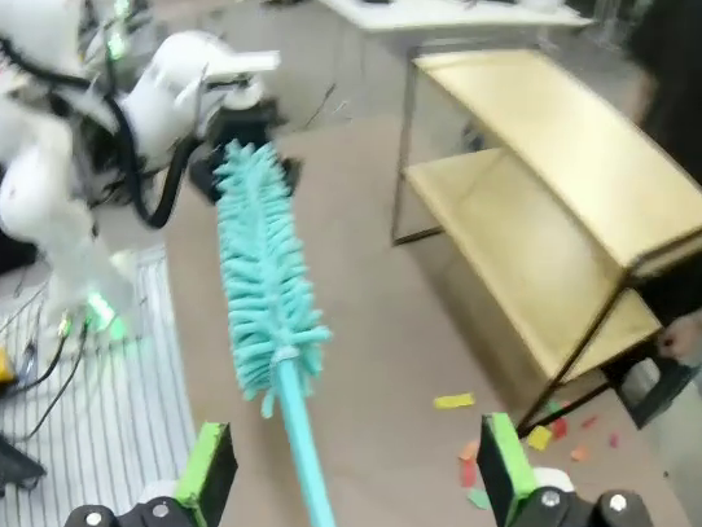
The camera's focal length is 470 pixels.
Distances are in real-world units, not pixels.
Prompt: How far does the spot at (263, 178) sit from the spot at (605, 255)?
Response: 0.321 m.

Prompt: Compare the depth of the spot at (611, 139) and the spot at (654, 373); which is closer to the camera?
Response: The spot at (611, 139).

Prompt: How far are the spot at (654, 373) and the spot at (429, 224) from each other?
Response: 1.090 m.

